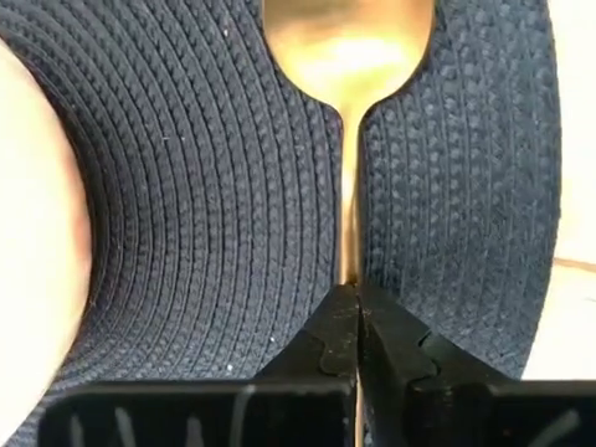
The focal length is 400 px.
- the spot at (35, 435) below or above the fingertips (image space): below
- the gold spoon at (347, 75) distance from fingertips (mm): 58
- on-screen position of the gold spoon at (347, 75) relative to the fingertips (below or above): above
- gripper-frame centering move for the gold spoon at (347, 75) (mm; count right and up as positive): (-4, 56)
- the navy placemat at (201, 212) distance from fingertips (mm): 56
